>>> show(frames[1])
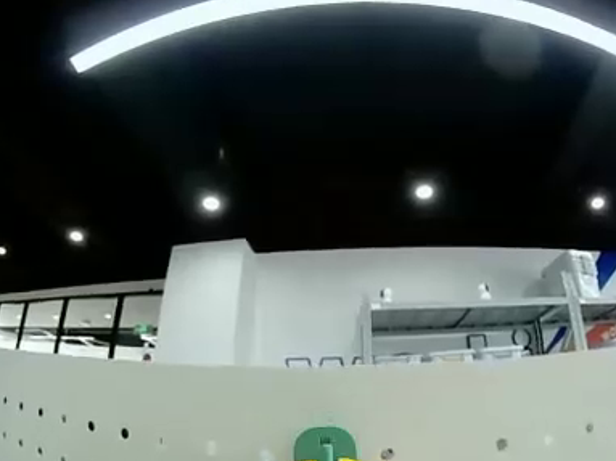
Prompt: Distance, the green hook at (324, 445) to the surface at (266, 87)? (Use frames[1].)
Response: Looks like 222 cm.

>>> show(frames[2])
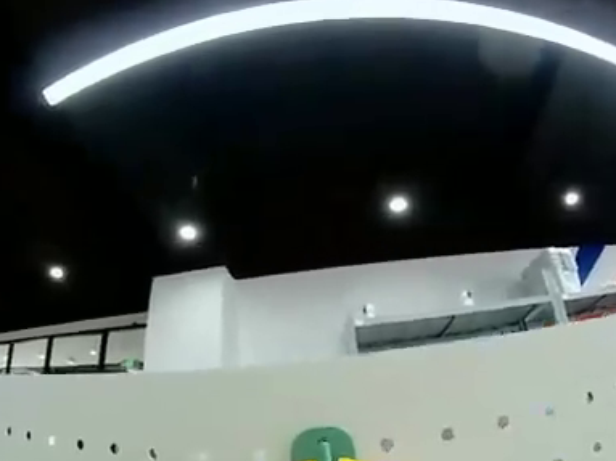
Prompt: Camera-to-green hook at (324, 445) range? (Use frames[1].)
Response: Maybe 11 cm.

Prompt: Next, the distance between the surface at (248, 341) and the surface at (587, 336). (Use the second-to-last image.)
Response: The distance is about 293 cm.

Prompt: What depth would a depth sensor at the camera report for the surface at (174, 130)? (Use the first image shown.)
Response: About 231 cm from the camera.

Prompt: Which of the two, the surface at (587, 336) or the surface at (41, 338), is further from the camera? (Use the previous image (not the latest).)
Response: The surface at (41, 338), it's more distant.

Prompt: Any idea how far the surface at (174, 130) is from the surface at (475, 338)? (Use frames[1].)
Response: My estimate is 280 cm.

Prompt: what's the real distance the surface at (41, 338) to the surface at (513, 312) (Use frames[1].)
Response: Just about 546 cm.

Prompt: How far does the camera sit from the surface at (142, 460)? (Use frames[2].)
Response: Maybe 12 cm.

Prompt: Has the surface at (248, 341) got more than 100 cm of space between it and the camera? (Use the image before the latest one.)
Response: yes

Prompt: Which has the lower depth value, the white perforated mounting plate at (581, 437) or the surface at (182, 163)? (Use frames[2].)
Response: The white perforated mounting plate at (581, 437) is closest.

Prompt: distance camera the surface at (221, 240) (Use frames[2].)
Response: The camera is 290 cm from the surface at (221, 240).

